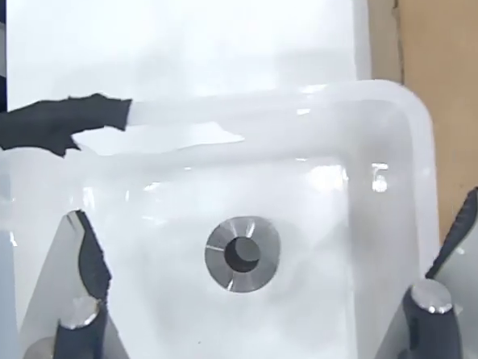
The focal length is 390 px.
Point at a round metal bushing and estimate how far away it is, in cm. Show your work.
Position in the image: (243, 248)
Opposite edges: (242, 216), (242, 292)
Size in the image = 292 - 216 = 76 px
Real size ≈ 3.8 cm
Depth = focal length × real size / size in the image = 390 × 3.8 / 76 = 19.5 cm
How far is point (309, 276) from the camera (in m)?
0.241
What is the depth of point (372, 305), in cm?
23.3
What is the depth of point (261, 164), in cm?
24.5
